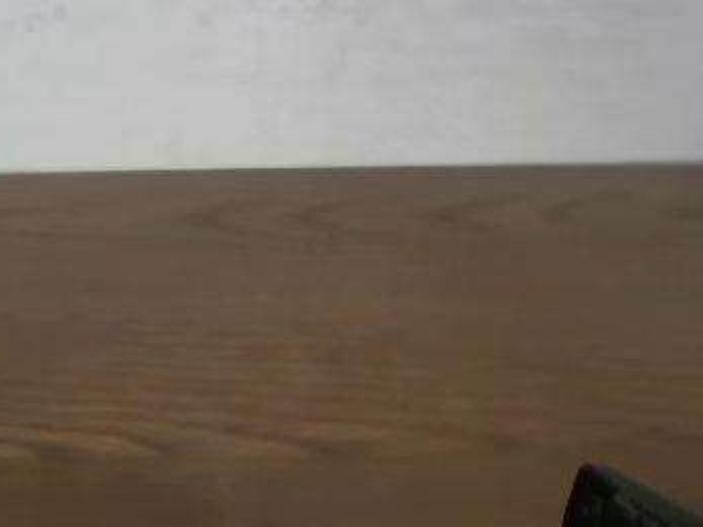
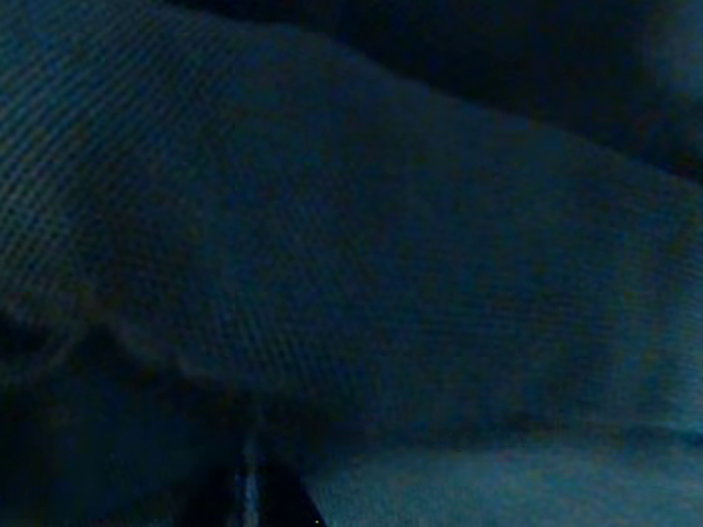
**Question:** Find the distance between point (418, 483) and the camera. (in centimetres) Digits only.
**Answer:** 10.1

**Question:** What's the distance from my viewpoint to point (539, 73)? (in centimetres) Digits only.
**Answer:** 9.3

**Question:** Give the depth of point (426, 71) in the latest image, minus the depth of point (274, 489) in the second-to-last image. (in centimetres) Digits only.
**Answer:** -20.8

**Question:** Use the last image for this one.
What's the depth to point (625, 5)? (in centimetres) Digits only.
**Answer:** 9.4

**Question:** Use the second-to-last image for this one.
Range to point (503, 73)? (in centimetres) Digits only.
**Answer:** 60.8

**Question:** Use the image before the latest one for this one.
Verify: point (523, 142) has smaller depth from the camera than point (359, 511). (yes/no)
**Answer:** No.

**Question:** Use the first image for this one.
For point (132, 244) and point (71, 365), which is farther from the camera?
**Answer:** point (132, 244)

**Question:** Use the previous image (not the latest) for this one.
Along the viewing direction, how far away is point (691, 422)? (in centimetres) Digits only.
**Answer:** 36.4

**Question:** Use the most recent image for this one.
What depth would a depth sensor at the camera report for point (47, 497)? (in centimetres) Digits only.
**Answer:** 8.1

